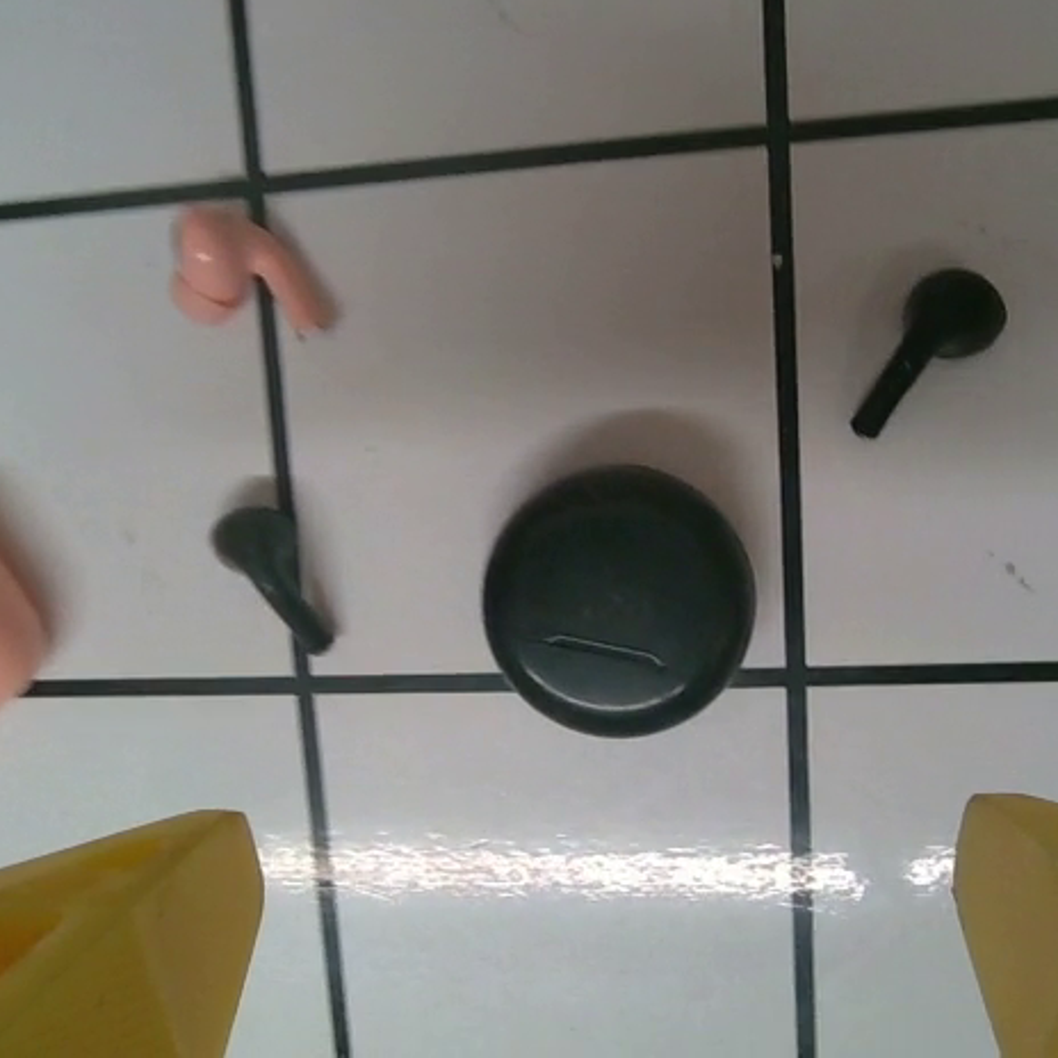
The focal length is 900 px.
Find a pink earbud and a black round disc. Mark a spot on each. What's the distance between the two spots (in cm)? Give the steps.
Pink earbud: pixel (226, 249), depth ~ 16.5 cm
Black round disc: pixel (621, 589), depth ~ 15.9 cm
Gap in the image plane ~ 9.5 cm
Depth gap = 16.5 - 15.9 = 0.6 cm
Distance = sqrt(gap in the image plane**2 + depth gap**2) = sqrt(9.5**2 + 0.6**2) = 9.5 cm
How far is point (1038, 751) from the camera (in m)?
0.17
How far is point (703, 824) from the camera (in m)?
0.18
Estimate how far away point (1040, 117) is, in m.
0.15
